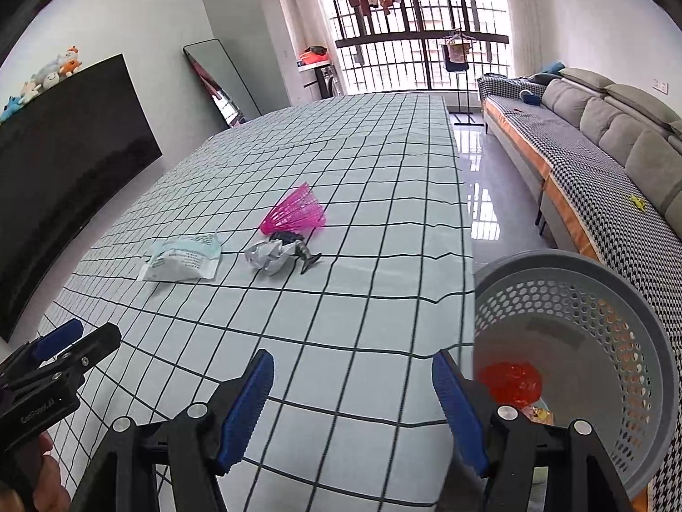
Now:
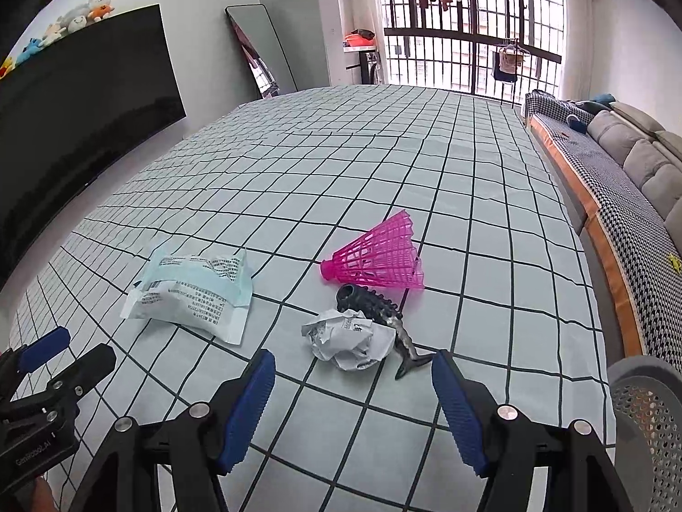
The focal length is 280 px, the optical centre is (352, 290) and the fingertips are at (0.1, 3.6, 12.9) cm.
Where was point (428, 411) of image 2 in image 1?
[319, 287]
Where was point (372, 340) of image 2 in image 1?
[282, 251]
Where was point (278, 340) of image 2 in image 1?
[236, 270]
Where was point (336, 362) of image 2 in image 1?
[264, 268]
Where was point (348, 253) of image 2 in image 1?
[275, 215]
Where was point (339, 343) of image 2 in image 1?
[262, 253]
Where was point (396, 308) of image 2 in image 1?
[302, 237]
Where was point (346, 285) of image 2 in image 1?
[274, 232]
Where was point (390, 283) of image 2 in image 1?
[302, 226]
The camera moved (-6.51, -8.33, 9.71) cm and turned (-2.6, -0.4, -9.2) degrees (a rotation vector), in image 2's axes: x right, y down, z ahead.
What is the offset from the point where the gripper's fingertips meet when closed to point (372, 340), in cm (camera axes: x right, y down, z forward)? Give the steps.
In image 1: (282, 251)
Lens distortion: small
Corrected for the turn = (282, 251) rotated by (2.6, 0.4, 9.2) degrees = (292, 227)
Parallax in y = 227 - 340 = -113 px
Pixels from centre = 227 - 290 = -63 px
Depth = (focal length * move down - pixels from centre * move ahead) / parallax = (280 * (-8.33) - (-63) * 9.71) / (-113) = (-2332.4 - (-611.73)) / (-113) = -1720.67 / (-113) = 15.2 cm
Right of the camera = (x - centre x) * depth / focal length = (372 - 352) * 15.2 / 280 = 1.1 cm
Down from the camera = (y - centre y) * depth / focal length = (340 - 290) * 15.2 / 280 = 2.7 cm
From the fingertips = (right, down, depth) - fingertips = (1.1, 2.7, 15.2) - (0.1, 3.6, 12.9) = (1.0, -0.9, 2.3) cm
Is that point where the fingertips would close? no
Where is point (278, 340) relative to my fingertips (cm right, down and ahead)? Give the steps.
In image 1: (236, 270)
Lens distortion: small
Corrected for the turn = (236, 270) rotated by (2.6, 0.4, 9.2) degrees = (243, 239)
Parallax in y = 239 - 340 = -101 px
Pixels from centre = 239 - 290 = -51 px
Depth = (focal length * move down - pixels from centre * move ahead) / parallax = (280 * (-8.33) - (-51) * 9.71) / (-101) = (-2332.4 - (-495.21)) / (-101) = -1837.19 / (-101) = 18.2 cm
Right of the camera ~ -5.0 cm
Down from the camera ~ 3.4 cm
From the fingertips = (right, down, depth) - fingertips = (-5.0, 3.4, 18.2) - (0.1, 3.6, 12.9) = (-5.1, -0.2, 5.3) cm
Is that point where the fingertips would close? no
